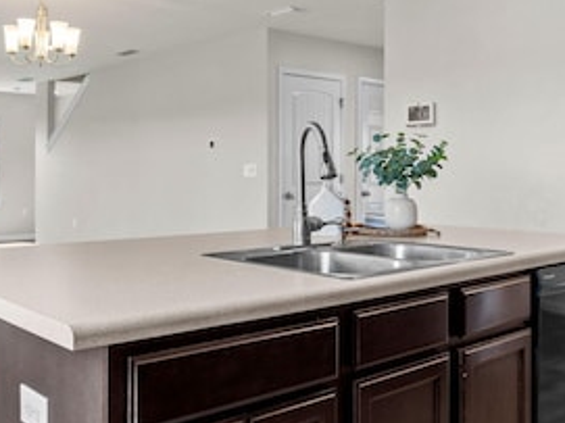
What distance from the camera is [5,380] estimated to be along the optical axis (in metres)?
1.53

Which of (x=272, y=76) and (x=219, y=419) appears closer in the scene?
(x=219, y=419)

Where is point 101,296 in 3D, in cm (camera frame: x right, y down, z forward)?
(-37, 17, 137)

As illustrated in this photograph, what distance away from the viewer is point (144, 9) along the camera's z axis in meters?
5.23

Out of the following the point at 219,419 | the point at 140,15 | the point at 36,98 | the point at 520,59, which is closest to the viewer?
the point at 219,419

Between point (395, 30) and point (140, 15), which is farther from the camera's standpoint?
point (140, 15)

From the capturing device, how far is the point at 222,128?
21.2 ft

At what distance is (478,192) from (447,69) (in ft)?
2.49

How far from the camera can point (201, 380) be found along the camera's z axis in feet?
4.48

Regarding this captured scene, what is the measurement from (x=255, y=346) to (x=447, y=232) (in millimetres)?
1711

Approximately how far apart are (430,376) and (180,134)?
536cm

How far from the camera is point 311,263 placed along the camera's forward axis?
2.37 meters

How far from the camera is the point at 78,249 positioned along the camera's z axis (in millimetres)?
2206

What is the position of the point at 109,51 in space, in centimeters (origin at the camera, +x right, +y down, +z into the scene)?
(-180, -167, 692)

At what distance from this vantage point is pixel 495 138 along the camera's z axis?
13.6 ft

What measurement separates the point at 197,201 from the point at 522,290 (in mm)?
4772

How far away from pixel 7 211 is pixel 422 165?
9127mm

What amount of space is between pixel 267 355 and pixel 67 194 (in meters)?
7.74

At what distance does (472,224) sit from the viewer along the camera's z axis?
4.29 meters

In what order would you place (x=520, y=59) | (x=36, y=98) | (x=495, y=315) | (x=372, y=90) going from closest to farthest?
1. (x=495, y=315)
2. (x=520, y=59)
3. (x=372, y=90)
4. (x=36, y=98)

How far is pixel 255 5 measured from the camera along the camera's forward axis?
5.19m

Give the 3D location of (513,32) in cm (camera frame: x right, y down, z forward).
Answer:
(126, -101, 405)
